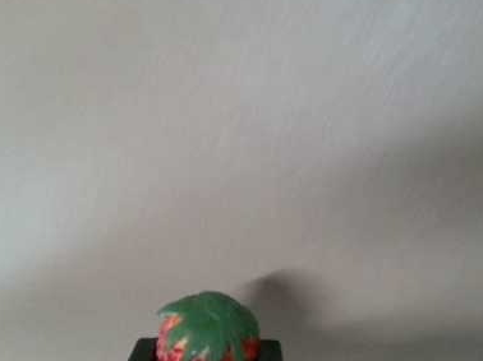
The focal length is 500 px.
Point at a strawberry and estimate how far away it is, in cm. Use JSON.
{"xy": [207, 350], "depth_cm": 13.6}
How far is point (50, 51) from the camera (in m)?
0.20
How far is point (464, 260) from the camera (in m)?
0.15
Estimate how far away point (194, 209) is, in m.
0.18
